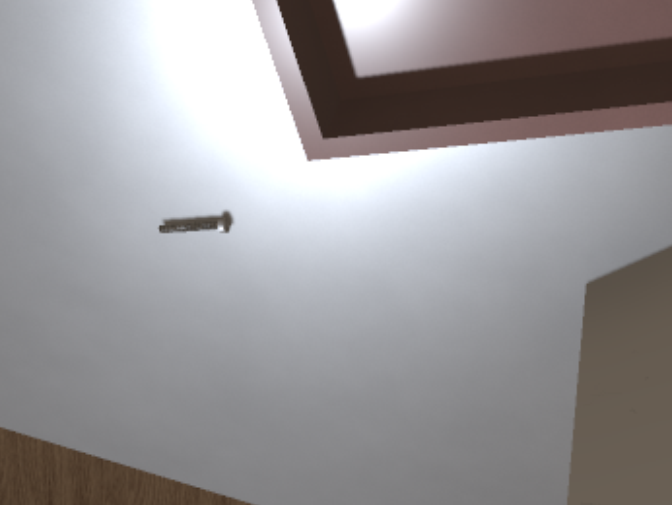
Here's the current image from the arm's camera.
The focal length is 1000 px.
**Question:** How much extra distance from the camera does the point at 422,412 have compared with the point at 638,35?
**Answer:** around 12.2 centimetres

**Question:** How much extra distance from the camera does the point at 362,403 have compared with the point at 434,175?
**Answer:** around 7.8 centimetres

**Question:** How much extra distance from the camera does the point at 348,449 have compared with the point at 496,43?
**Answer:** around 13.6 centimetres

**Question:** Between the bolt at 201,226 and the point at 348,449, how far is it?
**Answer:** around 12.2 centimetres

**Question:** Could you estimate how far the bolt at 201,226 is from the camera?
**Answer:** around 34.7 centimetres

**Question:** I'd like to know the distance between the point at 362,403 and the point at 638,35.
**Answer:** around 18.6 centimetres

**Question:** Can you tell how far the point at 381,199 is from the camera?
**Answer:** around 32.5 centimetres

